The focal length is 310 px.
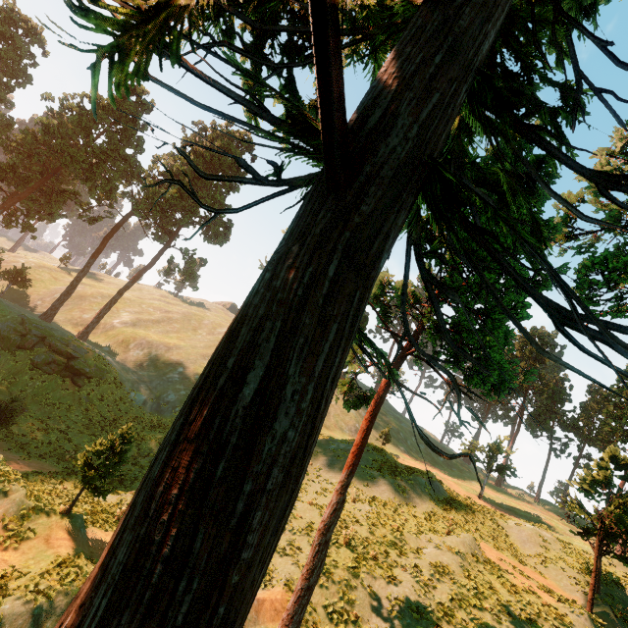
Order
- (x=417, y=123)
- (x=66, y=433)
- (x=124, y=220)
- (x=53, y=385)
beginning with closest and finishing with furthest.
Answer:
(x=417, y=123) < (x=66, y=433) < (x=53, y=385) < (x=124, y=220)

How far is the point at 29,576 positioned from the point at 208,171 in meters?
50.5

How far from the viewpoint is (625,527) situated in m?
18.4

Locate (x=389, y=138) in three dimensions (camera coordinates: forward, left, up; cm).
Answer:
(370, -89, 207)

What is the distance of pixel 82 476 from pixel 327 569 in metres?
11.1

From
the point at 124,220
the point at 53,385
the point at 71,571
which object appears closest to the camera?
the point at 71,571

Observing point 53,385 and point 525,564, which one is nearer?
point 525,564

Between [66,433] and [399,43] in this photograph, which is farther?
[66,433]

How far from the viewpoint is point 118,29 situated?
2.51m

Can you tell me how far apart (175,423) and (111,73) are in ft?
10.2

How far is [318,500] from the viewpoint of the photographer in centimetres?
2147

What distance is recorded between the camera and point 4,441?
886 inches

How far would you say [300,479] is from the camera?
9.80ft

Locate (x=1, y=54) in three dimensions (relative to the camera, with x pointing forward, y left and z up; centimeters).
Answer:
(3500, 3484, 2893)

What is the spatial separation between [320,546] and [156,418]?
26.8 meters

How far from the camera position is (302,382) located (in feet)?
9.39

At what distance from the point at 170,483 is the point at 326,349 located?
171cm

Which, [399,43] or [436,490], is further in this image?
[436,490]

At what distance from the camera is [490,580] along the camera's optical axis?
1584cm

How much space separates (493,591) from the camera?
15078 mm

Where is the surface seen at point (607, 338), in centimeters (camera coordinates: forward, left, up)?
(236, -221, -18)

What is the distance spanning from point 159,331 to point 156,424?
22.3m

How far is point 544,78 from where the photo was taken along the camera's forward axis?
986 centimetres
